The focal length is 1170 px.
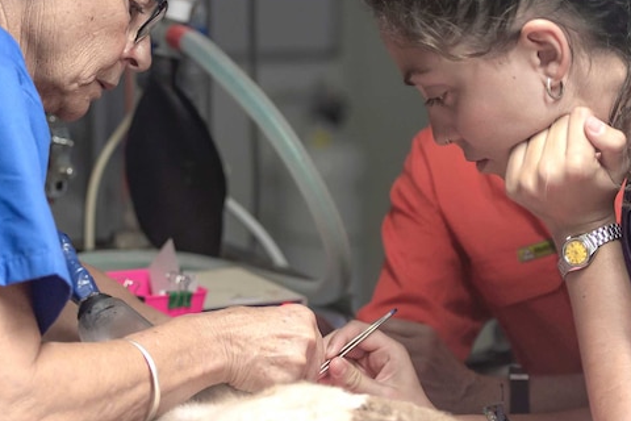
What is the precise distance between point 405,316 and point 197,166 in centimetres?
52

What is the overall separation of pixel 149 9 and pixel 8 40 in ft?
0.82

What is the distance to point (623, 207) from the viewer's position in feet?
4.00

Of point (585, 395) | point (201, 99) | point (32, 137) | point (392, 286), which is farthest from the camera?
point (201, 99)

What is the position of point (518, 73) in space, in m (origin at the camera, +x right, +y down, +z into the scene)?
(0.21, -0.14, 1.22)

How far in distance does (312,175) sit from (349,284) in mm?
265

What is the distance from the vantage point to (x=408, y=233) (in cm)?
190

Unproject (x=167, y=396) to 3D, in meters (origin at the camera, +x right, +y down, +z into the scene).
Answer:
(-0.14, 0.17, 1.10)

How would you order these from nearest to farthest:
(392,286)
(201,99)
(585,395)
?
1. (585,395)
2. (392,286)
3. (201,99)

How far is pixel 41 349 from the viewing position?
1.01 meters

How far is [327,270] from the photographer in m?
2.01

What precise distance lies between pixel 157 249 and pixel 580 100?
3.97 ft

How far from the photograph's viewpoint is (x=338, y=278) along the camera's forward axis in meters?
2.00

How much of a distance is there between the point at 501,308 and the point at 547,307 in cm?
9

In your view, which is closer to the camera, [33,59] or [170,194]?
[33,59]

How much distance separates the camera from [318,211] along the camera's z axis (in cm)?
191

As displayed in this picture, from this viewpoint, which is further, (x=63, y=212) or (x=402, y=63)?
(x=63, y=212)

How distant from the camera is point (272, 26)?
3289mm

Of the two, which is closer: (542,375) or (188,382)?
(188,382)

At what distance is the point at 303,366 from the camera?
1193 millimetres

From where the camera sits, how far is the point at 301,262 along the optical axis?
11.0 feet

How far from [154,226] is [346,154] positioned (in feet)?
3.73

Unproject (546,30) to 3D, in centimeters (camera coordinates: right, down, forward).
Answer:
(23, -18, 118)
